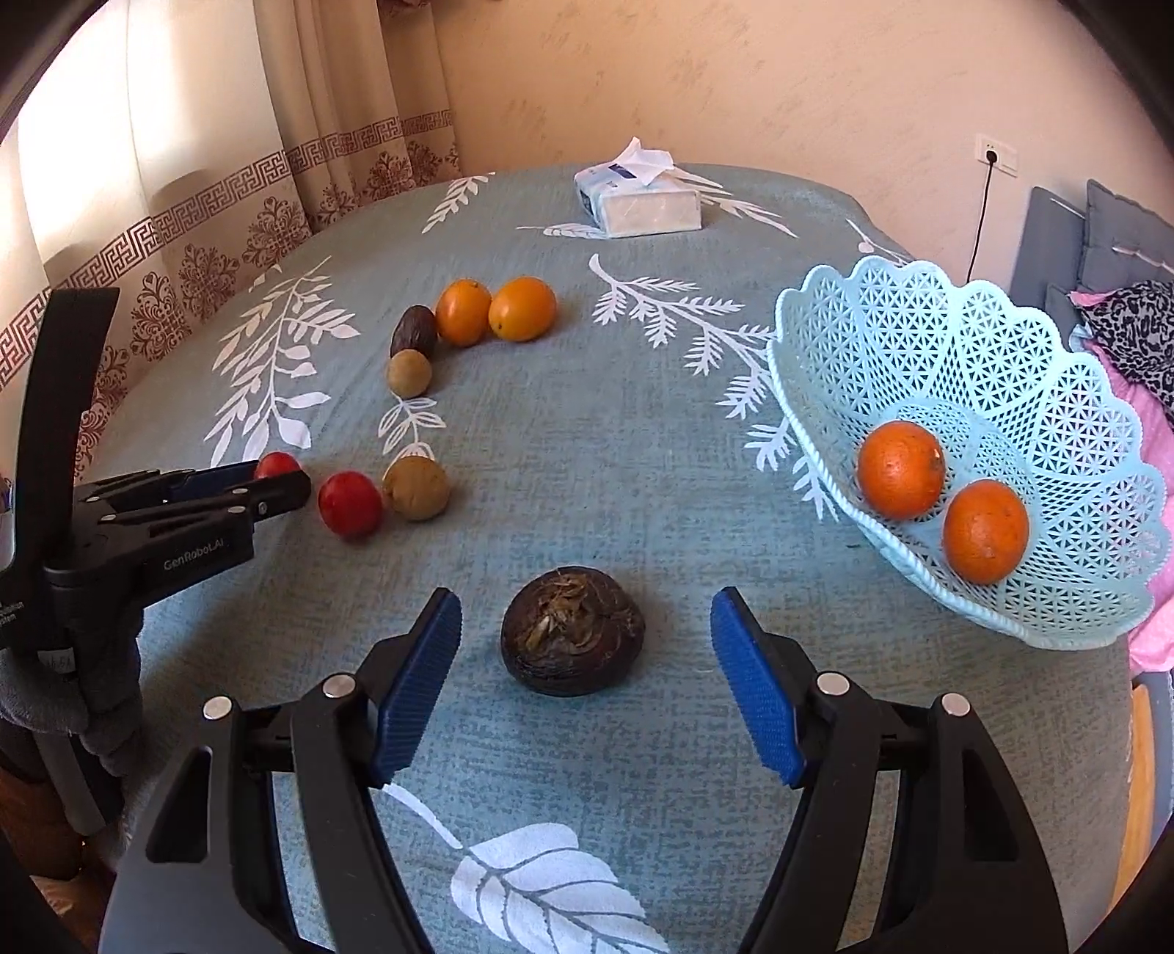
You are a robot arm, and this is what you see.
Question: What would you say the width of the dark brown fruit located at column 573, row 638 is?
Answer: 4.0 centimetres

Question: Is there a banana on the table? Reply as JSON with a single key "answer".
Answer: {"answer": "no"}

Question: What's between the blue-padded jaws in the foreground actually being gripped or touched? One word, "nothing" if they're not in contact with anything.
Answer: Nothing

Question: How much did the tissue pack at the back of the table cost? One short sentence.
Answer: I can't tell its price from the photo.

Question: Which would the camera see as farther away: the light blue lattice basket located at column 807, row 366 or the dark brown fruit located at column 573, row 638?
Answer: the light blue lattice basket

